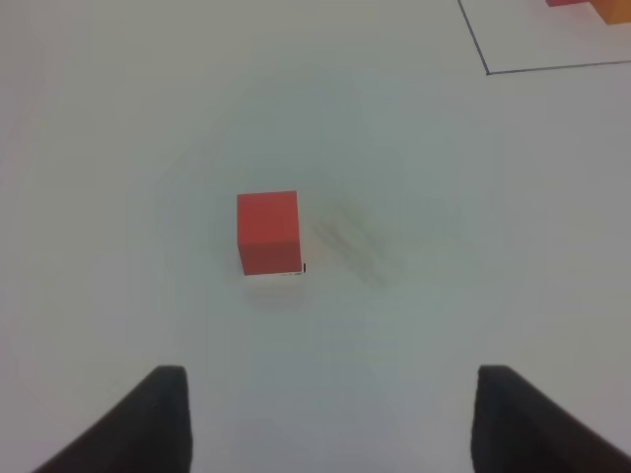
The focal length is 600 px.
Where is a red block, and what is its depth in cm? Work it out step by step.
Position in the image: (268, 232)
Edge pixels: (265, 193), (271, 273)
Apparent size = √((271 − 265)² + (273 − 193)²) = 80 px
Physical size ≈ 5.3 cm
Distance from the camera = focal length × physical size ÷ apparent size = 600 × 5.3 ÷ 80 = 39.8 cm
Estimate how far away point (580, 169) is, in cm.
45.0
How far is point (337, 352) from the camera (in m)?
0.37
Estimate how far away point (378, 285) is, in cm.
39.7
